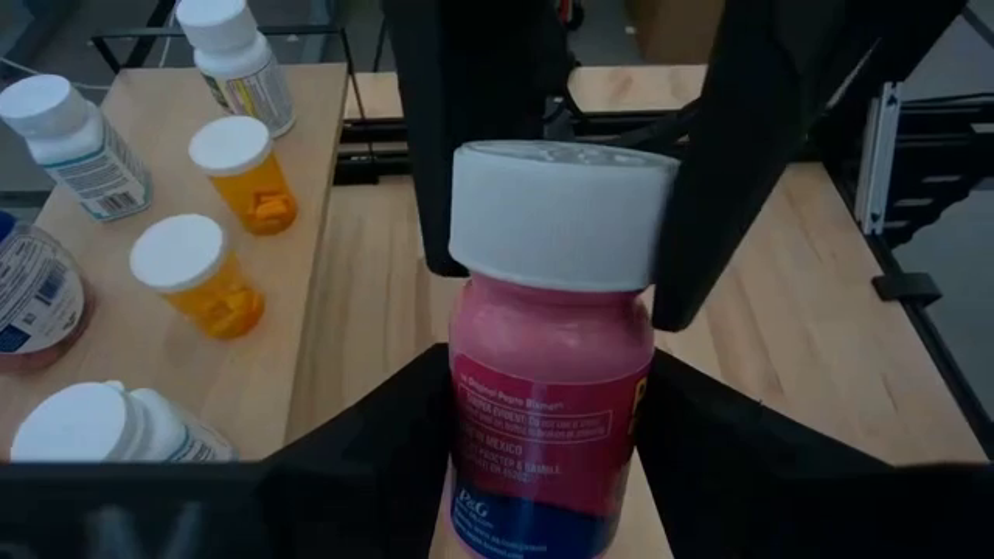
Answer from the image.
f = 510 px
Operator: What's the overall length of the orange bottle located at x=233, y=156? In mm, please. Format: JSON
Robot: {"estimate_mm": 75}
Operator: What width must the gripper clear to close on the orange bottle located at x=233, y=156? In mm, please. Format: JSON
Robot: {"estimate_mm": 40}
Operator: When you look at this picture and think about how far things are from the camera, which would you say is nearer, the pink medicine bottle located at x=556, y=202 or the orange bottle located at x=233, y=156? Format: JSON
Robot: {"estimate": "pink medicine bottle"}
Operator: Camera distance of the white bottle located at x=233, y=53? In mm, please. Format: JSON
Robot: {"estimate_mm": 330}
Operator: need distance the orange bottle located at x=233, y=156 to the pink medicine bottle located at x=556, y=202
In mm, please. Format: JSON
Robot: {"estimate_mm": 276}
